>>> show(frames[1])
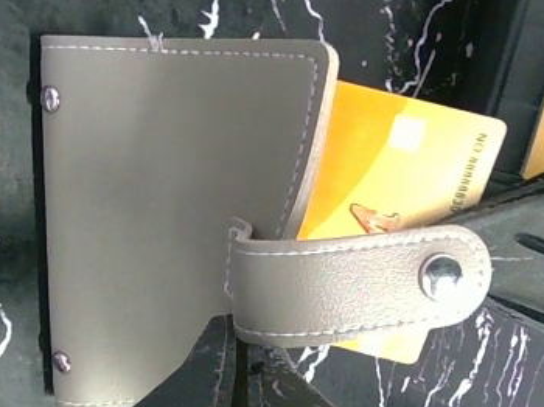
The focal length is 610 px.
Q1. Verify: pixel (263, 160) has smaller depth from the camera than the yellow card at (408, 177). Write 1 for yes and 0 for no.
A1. 1

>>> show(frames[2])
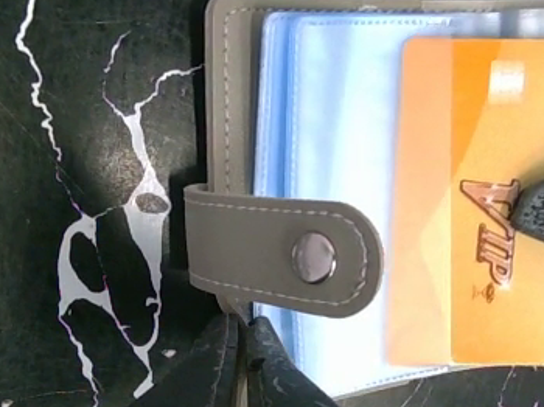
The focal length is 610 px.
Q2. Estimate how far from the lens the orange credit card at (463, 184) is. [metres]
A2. 0.16

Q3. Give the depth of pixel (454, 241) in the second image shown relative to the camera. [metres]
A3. 0.16

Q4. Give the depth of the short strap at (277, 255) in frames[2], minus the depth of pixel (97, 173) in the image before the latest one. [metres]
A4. -0.04

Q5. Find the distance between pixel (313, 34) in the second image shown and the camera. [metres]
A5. 0.14

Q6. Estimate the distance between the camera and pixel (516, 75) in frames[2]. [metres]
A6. 0.15

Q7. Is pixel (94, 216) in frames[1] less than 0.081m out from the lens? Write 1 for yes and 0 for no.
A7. 0

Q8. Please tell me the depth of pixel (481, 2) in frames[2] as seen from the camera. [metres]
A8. 0.16

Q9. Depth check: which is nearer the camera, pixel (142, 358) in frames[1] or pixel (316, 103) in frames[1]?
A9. pixel (316, 103) in frames[1]

